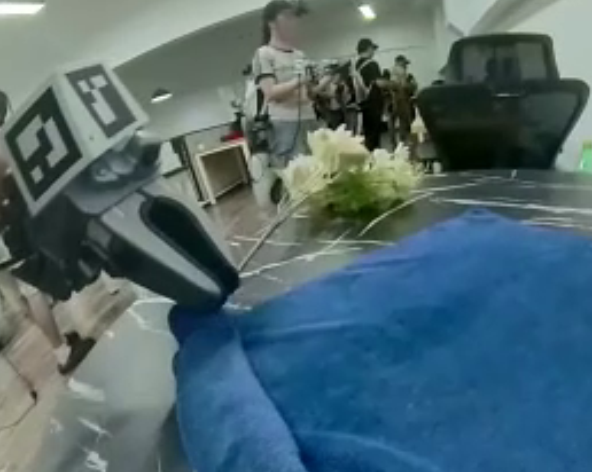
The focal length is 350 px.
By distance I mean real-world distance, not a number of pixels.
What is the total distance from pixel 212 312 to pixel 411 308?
0.160 metres

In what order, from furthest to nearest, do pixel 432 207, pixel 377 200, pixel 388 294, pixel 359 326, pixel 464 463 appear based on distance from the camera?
pixel 377 200, pixel 432 207, pixel 388 294, pixel 359 326, pixel 464 463

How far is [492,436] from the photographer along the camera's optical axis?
12.1 cm

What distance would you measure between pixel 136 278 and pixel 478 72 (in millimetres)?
1034

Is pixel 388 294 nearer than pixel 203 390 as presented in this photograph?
No

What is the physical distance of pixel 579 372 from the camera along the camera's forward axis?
0.435 ft

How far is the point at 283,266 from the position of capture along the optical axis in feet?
1.310

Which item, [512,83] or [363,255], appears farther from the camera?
[512,83]

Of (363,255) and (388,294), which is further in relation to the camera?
(363,255)

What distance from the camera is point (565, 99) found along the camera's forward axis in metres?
0.823

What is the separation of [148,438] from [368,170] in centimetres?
39.6

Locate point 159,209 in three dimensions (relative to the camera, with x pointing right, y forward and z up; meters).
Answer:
(-0.110, 0.300, 0.023)

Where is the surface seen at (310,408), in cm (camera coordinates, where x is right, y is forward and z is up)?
(0.4, 18.2, -9.6)

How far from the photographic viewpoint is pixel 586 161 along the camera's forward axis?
27.41 inches

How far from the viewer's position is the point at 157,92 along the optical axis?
5.079 metres

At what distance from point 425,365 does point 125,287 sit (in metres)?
3.227

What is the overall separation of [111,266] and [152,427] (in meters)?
0.119

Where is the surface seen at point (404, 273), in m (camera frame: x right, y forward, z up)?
(0.094, 0.295, -0.031)

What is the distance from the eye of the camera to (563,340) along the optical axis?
0.158 meters

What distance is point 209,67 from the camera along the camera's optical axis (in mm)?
4964

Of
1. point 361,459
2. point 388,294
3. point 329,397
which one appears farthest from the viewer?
point 388,294

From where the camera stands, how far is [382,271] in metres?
0.312

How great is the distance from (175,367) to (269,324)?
3.12 inches
